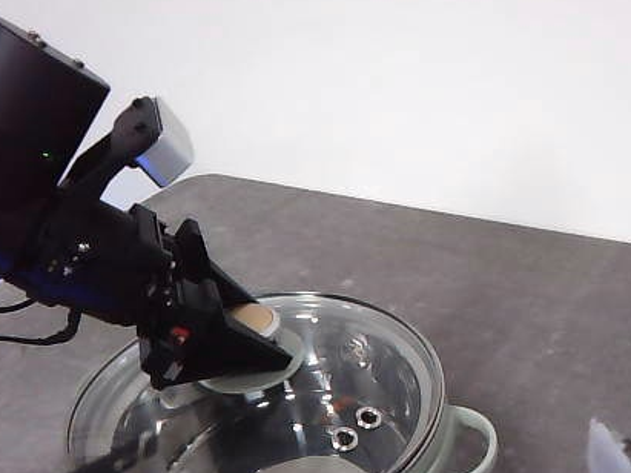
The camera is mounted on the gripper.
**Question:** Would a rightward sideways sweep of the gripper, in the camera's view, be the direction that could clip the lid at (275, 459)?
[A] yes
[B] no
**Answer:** B

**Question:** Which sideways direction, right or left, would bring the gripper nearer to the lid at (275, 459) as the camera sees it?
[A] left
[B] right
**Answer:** A

